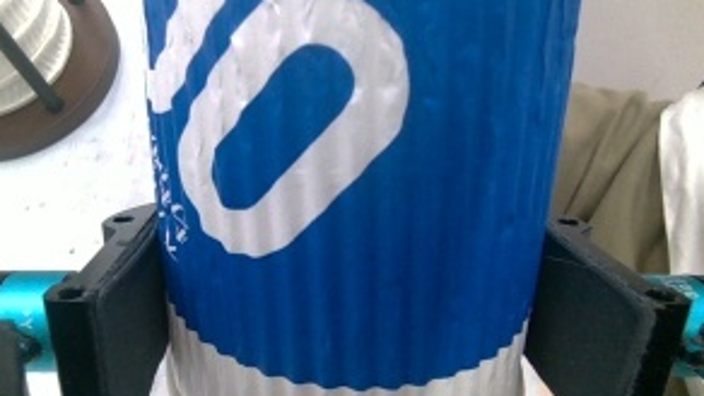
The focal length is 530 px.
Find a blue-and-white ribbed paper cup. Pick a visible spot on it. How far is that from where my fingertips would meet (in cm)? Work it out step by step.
Where the fingertips would meet: at (336, 268), depth ≈ 11.4 cm
Blue-and-white ribbed paper cup: at (360, 63), depth ≈ 5.7 cm
Ahead = object depth − fingertip depth = 5.7 − 11.4 = -5.7 cm
Right of the fingertips ≈ -0.2 cm
Down from the fingertips ≈ -2.6 cm
Straight-line distance = √(ahead² + right² + down²) = √((-5.7)² + (-0.2)² + (-2.6)²) = 6.3 cm
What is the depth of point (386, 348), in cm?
7.2
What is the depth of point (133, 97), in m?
0.247
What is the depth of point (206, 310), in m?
0.078
